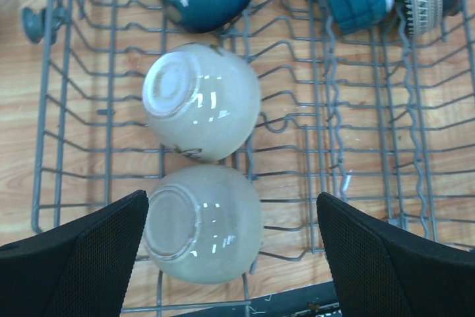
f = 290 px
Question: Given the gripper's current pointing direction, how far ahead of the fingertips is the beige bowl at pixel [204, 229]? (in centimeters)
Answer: About 2.0 centimeters.

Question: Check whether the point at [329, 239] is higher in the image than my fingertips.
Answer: No.

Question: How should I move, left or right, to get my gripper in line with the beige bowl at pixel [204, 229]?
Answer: Left.

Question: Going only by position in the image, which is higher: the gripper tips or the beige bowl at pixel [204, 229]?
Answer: The gripper tips.

